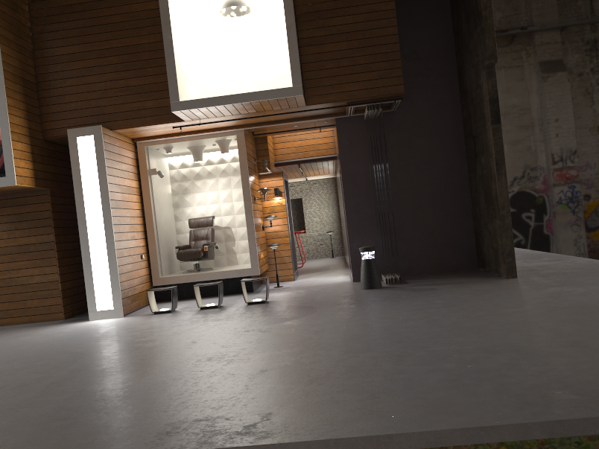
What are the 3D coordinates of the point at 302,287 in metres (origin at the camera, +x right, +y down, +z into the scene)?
(0.05, 1.17, 12.27)

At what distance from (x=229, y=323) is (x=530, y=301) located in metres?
3.64

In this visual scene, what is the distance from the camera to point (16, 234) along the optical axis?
36.2ft

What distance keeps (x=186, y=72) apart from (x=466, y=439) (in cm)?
851

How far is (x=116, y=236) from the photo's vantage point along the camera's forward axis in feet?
34.7

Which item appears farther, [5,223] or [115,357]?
[5,223]

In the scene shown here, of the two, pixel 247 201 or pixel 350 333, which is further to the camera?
pixel 247 201

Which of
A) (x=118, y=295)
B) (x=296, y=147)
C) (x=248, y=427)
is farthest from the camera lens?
(x=296, y=147)

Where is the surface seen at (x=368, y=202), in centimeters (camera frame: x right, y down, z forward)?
(126, -41, 1212)

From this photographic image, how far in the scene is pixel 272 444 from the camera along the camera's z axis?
11.6 feet

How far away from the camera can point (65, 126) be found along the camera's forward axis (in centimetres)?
1097

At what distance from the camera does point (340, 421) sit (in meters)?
3.82

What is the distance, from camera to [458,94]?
39.4 ft

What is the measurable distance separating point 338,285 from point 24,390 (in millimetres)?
6949

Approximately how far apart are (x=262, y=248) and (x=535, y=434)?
9790 millimetres

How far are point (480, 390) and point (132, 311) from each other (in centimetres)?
783

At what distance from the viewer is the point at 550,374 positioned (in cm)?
436

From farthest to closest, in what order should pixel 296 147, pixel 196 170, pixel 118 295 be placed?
1. pixel 296 147
2. pixel 196 170
3. pixel 118 295

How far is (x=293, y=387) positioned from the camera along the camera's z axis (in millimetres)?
4723

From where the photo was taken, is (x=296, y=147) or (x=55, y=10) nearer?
(x=55, y=10)

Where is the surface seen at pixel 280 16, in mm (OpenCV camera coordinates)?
(-333, -3612, 11553)

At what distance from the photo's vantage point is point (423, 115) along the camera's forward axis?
12.1 meters

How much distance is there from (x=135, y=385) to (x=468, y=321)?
336 centimetres
